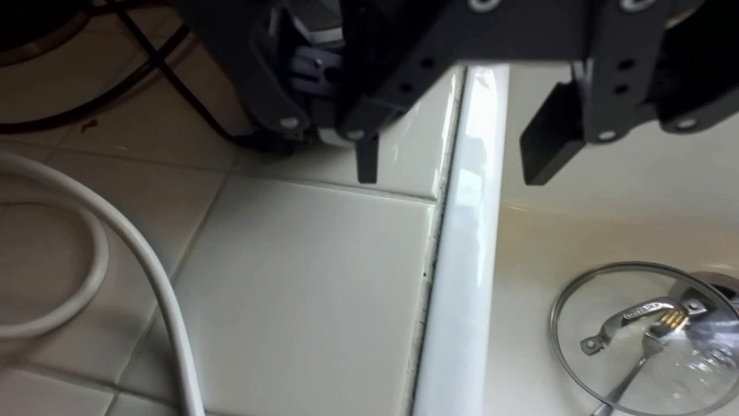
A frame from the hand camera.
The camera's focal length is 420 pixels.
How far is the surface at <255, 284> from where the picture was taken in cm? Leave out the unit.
17.2
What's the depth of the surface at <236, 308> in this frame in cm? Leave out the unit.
16.8
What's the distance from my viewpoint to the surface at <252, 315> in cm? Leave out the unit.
16.6
